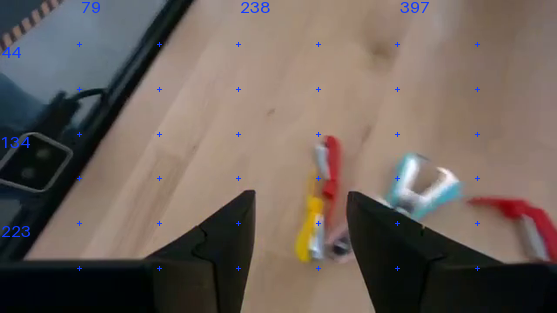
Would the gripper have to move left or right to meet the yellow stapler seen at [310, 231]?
Right.
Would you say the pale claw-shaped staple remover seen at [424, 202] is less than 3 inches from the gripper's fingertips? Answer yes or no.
No.
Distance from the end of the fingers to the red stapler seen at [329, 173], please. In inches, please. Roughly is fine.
5 inches.
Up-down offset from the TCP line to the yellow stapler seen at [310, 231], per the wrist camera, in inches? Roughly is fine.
3 inches down.
